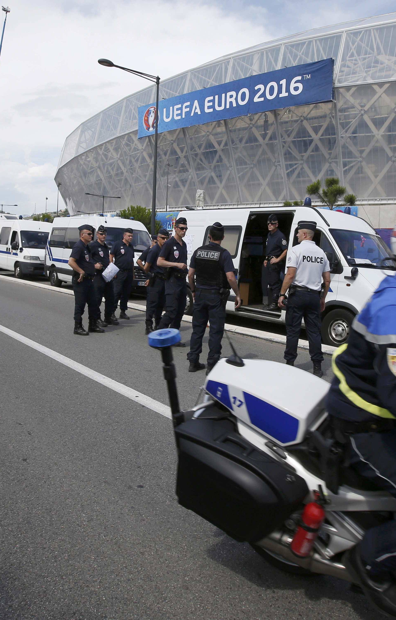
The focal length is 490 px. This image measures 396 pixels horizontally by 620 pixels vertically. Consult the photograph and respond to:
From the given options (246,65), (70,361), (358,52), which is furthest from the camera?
(246,65)

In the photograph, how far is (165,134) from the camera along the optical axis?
52531mm

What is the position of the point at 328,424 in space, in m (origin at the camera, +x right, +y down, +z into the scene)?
(0.55, 0.48, 2.08)

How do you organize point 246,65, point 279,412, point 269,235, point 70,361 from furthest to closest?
point 246,65 → point 269,235 → point 70,361 → point 279,412

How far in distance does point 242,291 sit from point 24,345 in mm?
4642

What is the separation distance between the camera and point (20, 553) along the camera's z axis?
2.56 metres

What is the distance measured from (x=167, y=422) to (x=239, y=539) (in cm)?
232

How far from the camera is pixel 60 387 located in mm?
5340

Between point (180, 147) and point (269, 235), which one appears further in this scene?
point (180, 147)

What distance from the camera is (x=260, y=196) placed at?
151ft

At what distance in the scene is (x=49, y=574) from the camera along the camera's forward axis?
2.40 meters

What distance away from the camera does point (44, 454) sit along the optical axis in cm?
372

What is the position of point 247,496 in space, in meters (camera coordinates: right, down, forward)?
(0.20, 0.74, 1.97)

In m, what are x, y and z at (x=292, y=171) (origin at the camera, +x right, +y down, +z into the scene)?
(8.33, -12.26, 43.59)

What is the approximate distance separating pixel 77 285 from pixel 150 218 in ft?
135

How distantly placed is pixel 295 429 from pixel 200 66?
52.3 meters

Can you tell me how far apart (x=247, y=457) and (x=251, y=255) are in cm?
867

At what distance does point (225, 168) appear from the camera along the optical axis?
48188 mm

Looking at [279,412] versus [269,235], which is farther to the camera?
[269,235]

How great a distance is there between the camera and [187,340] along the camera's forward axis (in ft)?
27.1

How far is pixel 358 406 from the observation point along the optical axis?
6.34 feet

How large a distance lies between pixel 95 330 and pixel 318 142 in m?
37.1

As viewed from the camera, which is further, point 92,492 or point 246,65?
point 246,65
